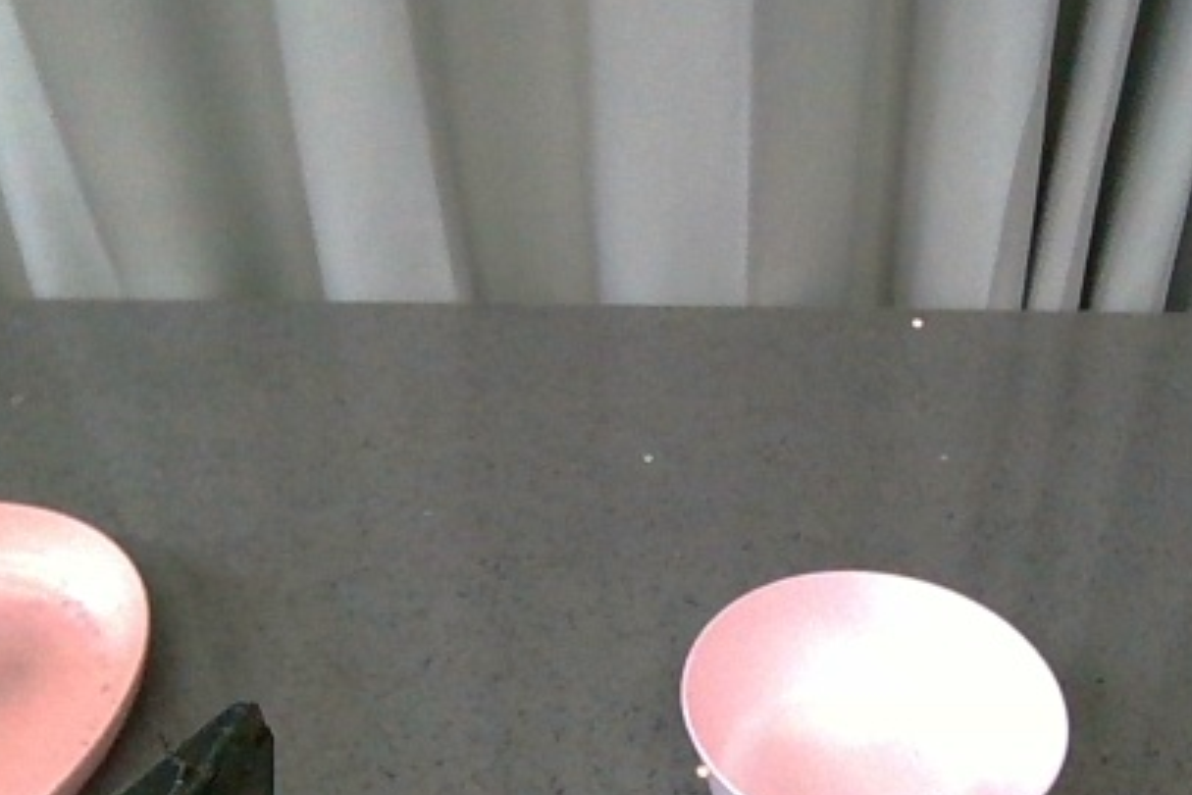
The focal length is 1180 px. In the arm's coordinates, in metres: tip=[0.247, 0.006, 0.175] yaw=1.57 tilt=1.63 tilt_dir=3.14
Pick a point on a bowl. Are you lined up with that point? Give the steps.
Bowl: pixel (878, 725)
Going straight down, the gripper lands: below the picture
Offset right in the picture: about 0.065 m
Offset up in the picture: about 0.264 m
Picture right, in the arm's axes = (cos(yaw), sin(yaw)) = (cos(1.57), sin(1.57)) = (0.001, 1.000)
Picture up, in the arm's axes = (-sin(yaw), cos(yaw)) = (-1.000, 0.001)
Move = offset right * picture right + offset up * picture up = 0.065 * (0.001, 1.000) + 0.264 * (-1.000, 0.001) = (-0.264, 0.065) m
Target = tip + move = (0.247, 0.006) + (-0.264, 0.065) = (-0.017, 0.071) m
Length of the move = sqrt((-0.264)^2 + 0.065^2) = 0.272 m
Lined up (within 0.02 m)? 0.272 >= 0.02, so no
